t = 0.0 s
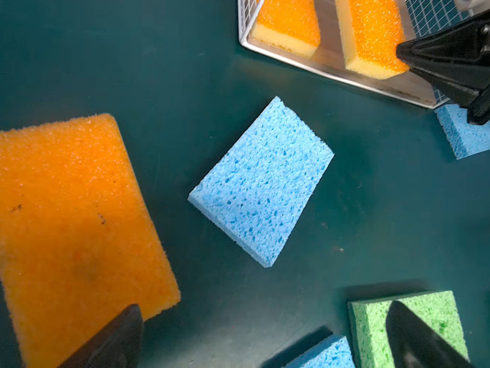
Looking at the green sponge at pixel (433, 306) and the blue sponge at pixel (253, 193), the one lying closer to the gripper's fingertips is the blue sponge.
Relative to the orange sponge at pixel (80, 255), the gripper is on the right.
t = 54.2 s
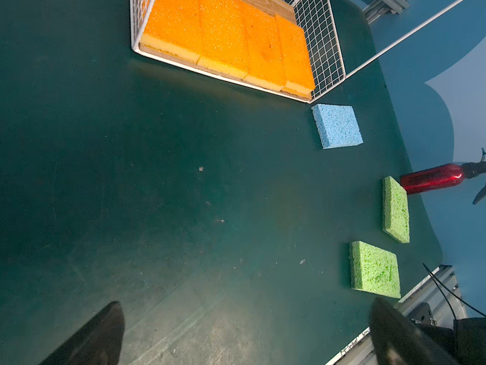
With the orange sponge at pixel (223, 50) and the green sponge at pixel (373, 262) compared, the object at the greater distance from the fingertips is the green sponge.
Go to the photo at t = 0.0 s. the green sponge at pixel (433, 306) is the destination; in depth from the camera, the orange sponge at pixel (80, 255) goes farther
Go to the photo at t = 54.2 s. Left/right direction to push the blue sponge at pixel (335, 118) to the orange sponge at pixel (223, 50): left.
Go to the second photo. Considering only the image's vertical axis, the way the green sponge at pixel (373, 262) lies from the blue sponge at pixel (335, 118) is down.
